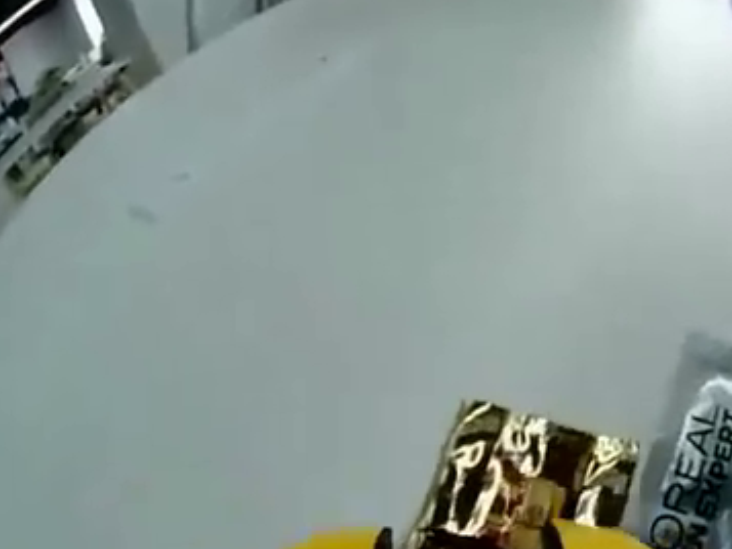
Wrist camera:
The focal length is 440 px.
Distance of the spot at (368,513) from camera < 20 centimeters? Yes
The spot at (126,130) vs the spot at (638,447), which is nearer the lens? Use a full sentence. The nearer to the camera, of the spot at (126,130) and the spot at (638,447), is the spot at (638,447).
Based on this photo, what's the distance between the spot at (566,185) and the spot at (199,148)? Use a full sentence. The distance from the spot at (566,185) to the spot at (199,148) is 31.3 centimeters.
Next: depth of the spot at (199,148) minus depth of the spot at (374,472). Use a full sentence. The extra depth of the spot at (199,148) over the spot at (374,472) is 23.3 centimeters.
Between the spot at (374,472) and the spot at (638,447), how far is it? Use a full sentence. From the spot at (638,447) to the spot at (374,472) it is 9.0 centimeters.
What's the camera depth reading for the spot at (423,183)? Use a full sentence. The spot at (423,183) lies at roughly 22.9 centimeters from the camera.
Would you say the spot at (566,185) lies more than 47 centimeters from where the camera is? No
